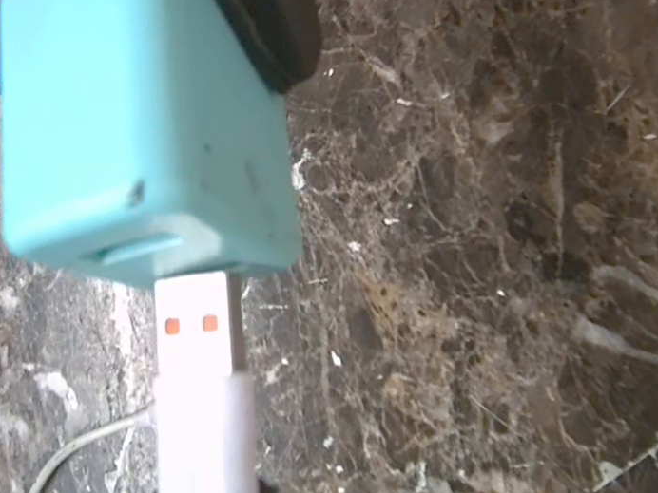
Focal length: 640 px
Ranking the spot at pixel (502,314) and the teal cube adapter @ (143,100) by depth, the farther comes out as the spot at pixel (502,314).
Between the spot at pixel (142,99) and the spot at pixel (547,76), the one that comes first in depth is the spot at pixel (142,99).
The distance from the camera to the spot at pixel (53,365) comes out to 228mm.
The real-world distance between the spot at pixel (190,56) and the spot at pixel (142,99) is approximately 9mm.
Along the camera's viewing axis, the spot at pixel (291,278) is 218mm out.
